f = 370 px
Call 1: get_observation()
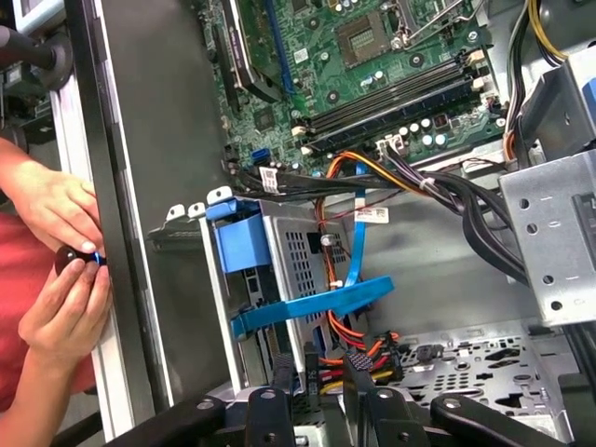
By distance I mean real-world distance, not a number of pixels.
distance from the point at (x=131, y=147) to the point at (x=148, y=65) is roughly 9 centimetres
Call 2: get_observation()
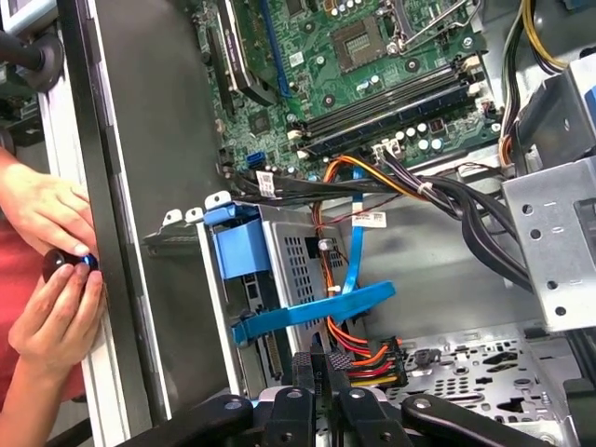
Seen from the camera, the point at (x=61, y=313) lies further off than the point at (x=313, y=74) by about 7 centimetres.
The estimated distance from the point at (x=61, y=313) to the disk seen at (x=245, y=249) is 33 centimetres.
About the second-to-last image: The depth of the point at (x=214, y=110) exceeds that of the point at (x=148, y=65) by 9 centimetres.
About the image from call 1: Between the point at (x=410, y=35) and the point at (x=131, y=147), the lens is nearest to the point at (x=131, y=147).
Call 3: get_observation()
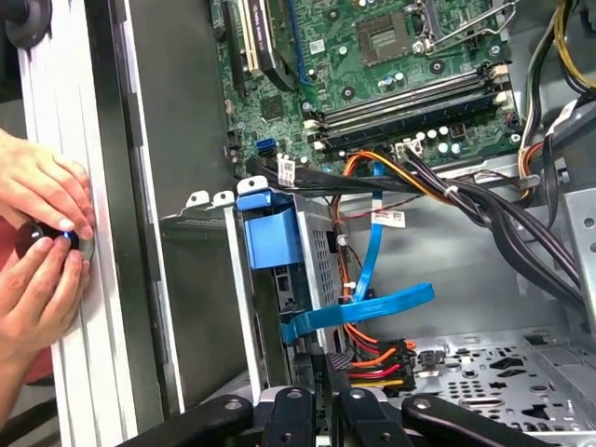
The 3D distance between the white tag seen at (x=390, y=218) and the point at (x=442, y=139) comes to 9 centimetres.
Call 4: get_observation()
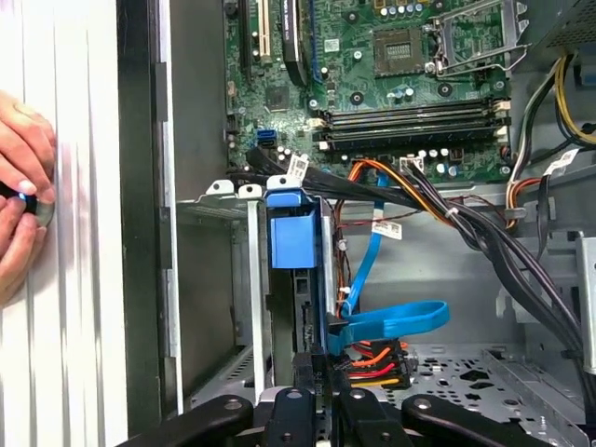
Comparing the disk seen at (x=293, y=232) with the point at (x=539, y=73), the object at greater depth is the point at (x=539, y=73).
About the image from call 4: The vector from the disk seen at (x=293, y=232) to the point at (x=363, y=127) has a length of 17 centimetres.
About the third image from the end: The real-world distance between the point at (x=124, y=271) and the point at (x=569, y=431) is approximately 22 centimetres.
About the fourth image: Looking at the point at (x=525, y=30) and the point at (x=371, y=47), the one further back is the point at (x=371, y=47).
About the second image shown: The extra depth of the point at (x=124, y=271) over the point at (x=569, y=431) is 8 centimetres.
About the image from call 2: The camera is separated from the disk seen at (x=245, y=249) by 20 centimetres.
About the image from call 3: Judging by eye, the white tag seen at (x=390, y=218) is 27 centimetres from the camera.
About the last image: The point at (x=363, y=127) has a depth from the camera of 32 centimetres.
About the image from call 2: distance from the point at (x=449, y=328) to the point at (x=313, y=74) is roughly 25 centimetres
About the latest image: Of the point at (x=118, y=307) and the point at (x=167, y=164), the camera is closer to the point at (x=167, y=164).
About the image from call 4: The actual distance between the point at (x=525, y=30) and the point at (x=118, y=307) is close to 44 centimetres.
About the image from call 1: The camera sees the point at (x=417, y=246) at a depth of 32 centimetres.
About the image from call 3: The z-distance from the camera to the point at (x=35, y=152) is 43 centimetres.
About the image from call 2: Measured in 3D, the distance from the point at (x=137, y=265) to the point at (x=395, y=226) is 21 centimetres.
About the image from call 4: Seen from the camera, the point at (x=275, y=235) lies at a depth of 19 centimetres.
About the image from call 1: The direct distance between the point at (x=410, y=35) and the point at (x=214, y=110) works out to 20 centimetres.
